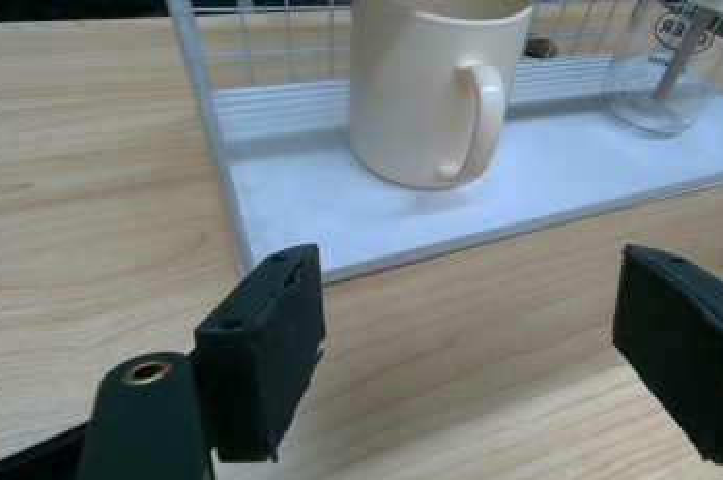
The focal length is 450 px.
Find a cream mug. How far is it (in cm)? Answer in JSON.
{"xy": [436, 46], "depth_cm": 17.8}
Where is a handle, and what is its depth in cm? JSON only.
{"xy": [477, 73], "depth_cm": 17.4}
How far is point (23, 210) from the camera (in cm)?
21.5
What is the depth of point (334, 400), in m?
0.181
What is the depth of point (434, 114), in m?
0.200
